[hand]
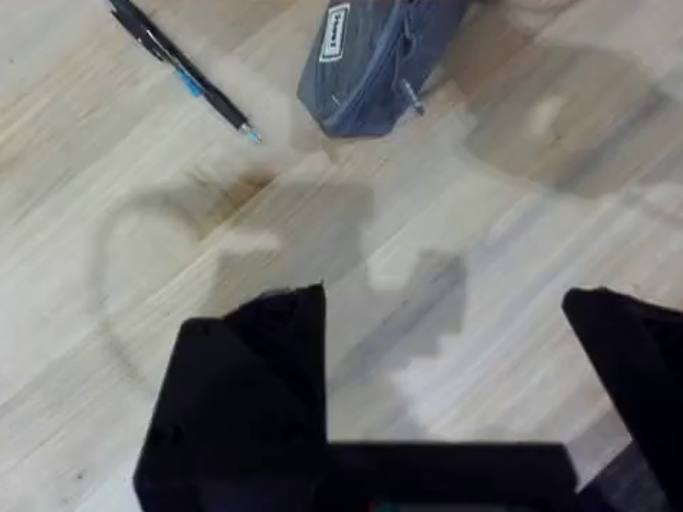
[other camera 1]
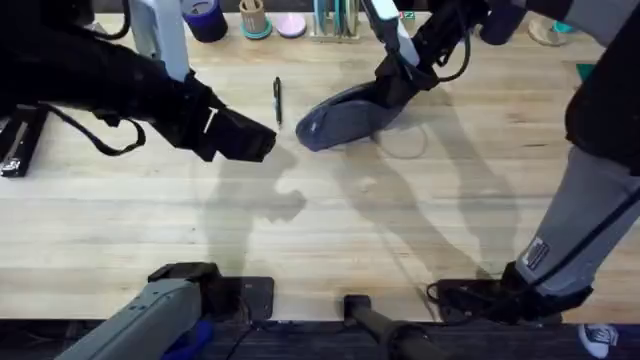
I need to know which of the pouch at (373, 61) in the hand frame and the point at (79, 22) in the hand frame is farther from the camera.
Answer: The point at (79, 22) in the hand frame is further away.
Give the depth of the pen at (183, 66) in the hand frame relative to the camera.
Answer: Somewhere near 37.0 centimetres.
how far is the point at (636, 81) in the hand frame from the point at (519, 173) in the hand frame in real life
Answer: 12.7 centimetres or so.
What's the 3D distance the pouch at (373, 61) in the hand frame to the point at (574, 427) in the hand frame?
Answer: 33.6 centimetres or so.
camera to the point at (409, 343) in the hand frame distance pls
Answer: I'd estimate 41.3 centimetres.
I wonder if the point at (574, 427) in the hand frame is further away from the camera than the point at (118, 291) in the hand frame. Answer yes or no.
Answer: yes
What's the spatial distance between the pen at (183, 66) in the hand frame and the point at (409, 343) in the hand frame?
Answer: The distance is about 26.5 centimetres.
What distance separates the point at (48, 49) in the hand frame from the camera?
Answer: Close to 36.3 centimetres.
